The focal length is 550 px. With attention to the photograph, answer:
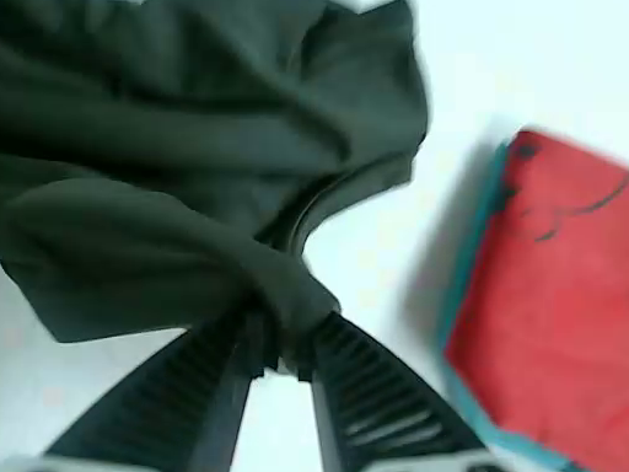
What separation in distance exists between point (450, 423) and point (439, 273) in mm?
190

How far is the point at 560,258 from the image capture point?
24.9 centimetres

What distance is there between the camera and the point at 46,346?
9.28 inches

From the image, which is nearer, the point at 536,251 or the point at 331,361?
the point at 331,361

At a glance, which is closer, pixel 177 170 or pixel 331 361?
pixel 331 361

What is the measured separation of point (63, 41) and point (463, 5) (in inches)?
7.84

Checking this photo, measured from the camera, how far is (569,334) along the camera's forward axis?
0.795 feet

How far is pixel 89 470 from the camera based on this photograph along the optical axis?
0.075 metres

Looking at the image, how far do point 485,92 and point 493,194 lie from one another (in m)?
0.059

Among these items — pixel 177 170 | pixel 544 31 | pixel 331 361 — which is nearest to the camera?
pixel 331 361

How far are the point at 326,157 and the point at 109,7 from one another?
4.29 inches

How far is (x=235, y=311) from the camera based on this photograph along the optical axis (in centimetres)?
12.6

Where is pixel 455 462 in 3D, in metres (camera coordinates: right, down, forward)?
(0.020, 0.033, 0.081)

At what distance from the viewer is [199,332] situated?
0.117 meters

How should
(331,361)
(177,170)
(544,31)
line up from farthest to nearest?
(544,31) → (177,170) → (331,361)

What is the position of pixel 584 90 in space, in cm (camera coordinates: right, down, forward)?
(14.8, -8.0, 30.5)

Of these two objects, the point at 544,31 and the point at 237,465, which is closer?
the point at 237,465

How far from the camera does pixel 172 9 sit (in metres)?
0.231

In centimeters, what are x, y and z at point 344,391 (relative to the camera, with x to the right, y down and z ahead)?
(0.5, 2.8, 10.0)

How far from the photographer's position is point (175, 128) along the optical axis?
0.730ft

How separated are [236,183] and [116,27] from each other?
0.080 meters

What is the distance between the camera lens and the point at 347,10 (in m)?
0.250

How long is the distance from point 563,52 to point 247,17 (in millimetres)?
179
